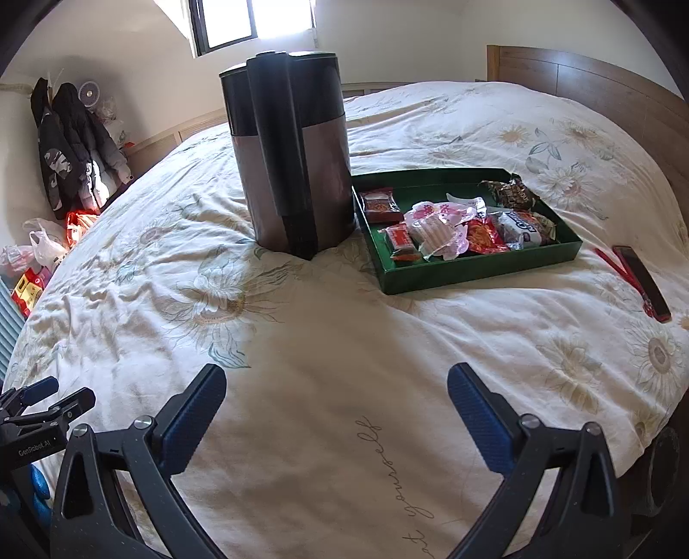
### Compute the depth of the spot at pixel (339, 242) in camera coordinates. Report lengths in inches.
13.4 in

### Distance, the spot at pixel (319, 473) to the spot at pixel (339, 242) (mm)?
270 mm

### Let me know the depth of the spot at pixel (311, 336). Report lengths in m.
0.212 m

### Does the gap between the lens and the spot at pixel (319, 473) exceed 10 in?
nope

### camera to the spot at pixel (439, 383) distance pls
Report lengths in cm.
16.5 cm

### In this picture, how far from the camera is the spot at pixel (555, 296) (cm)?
20.8 cm

